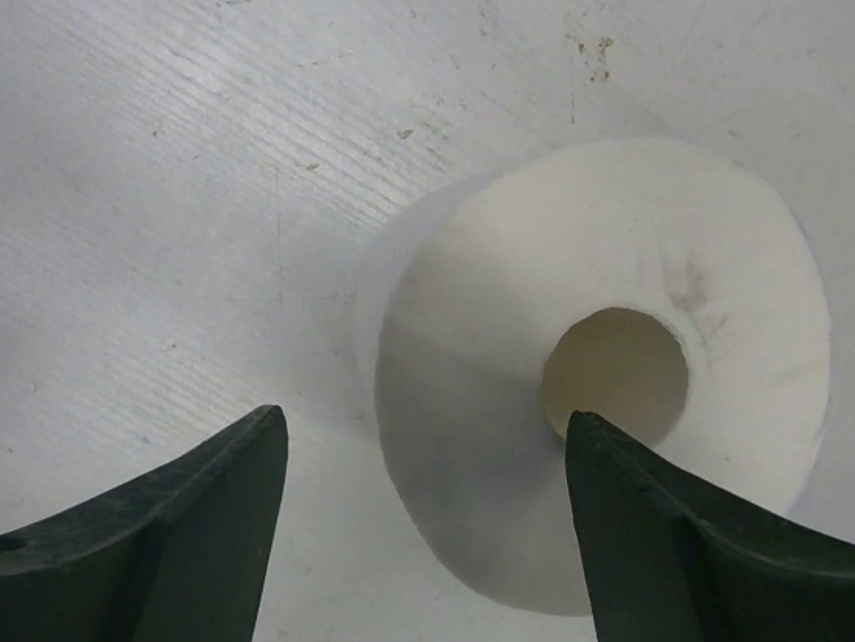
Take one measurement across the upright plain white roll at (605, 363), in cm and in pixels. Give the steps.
Actual span ~ 10.8 cm
Opposite edges: (390, 473), (813, 258)
Apparent span = sqrt((813 - 390)**2 + (473 - 258)**2) = 475 px
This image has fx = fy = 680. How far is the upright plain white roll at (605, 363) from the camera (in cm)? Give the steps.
Depth = focal length * actual span / apparent span = 680 * 10.8 / 475 = 15.5 cm
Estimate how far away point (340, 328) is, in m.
0.242
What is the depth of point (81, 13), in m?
0.214
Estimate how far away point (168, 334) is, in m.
0.233
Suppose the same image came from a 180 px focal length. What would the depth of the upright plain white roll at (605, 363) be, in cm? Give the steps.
Depth = focal length * actual span / apparent span = 180 * 10.8 / 475 = 4.1 cm
